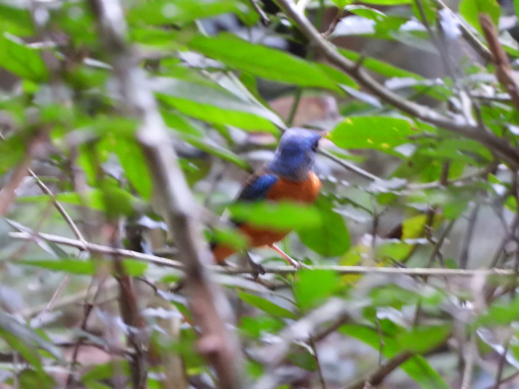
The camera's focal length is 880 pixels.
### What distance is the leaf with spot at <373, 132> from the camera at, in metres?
Approx. 0.903 m

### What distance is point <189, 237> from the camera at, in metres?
Approx. 0.505 m

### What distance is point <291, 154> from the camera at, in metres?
Approx. 1.178 m

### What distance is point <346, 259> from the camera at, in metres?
Approx. 1.075 m

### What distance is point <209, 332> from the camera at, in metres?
Approx. 0.502 m

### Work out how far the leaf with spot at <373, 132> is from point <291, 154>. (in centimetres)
Approx. 28.4 cm

